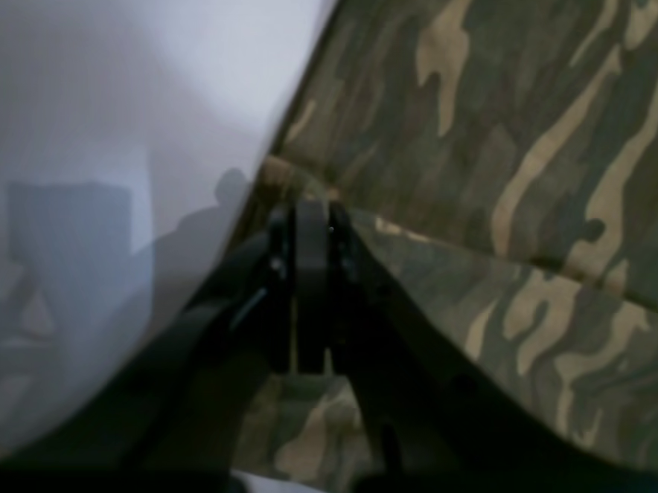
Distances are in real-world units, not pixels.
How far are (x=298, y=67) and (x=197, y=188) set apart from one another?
63mm

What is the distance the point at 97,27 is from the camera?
15.6 centimetres

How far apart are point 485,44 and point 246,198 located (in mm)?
112

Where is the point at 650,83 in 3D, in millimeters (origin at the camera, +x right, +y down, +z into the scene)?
(129, -66, 170)

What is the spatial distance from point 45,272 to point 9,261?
1.7cm

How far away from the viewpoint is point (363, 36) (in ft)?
0.509

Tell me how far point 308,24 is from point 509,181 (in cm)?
10.0

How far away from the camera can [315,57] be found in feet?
0.511

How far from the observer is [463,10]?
158 millimetres

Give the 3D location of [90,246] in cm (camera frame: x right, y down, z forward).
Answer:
(-10.4, 0.0, 16.9)

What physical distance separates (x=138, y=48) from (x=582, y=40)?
175 mm

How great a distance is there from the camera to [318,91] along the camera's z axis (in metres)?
0.158

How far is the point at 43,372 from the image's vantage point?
0.588ft

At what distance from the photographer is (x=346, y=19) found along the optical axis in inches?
6.03

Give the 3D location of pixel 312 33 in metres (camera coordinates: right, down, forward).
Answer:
(-0.006, -0.081, 0.155)

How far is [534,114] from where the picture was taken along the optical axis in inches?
6.70

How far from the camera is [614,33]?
0.163m

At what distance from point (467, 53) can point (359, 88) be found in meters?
0.044
